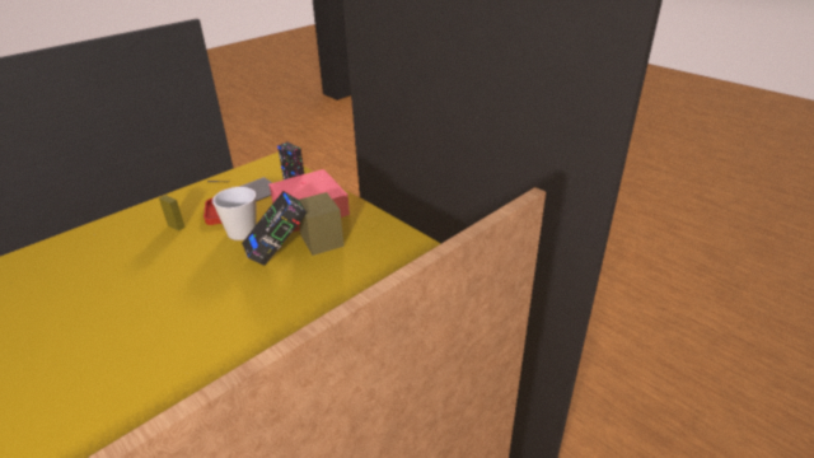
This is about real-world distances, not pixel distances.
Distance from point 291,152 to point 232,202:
17 cm
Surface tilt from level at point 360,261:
0 deg
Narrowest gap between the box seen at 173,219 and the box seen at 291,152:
24 cm
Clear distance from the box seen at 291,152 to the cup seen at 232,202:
13 cm
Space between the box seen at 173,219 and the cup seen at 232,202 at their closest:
9 cm
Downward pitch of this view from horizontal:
34 deg
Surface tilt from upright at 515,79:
0 deg
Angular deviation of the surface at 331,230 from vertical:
0 deg
